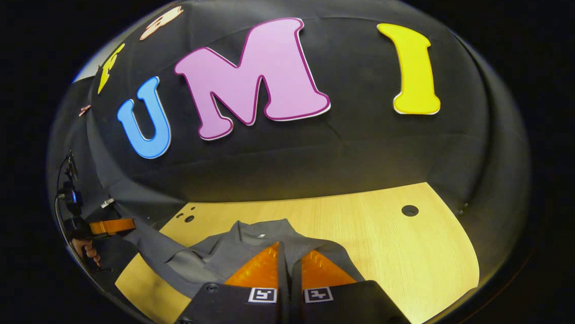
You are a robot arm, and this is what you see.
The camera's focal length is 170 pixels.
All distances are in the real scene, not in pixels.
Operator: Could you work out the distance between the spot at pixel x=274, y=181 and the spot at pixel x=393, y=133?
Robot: About 39.0 centimetres.
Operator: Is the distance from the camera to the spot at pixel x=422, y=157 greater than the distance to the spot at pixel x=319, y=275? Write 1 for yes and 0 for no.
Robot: 1
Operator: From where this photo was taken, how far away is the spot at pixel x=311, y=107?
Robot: About 34.7 centimetres.
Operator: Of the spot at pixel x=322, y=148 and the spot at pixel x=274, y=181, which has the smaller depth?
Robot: The spot at pixel x=322, y=148.
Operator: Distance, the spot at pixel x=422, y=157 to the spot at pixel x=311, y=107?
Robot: About 38.5 centimetres.
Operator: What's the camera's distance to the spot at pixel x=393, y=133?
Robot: About 35.7 centimetres.
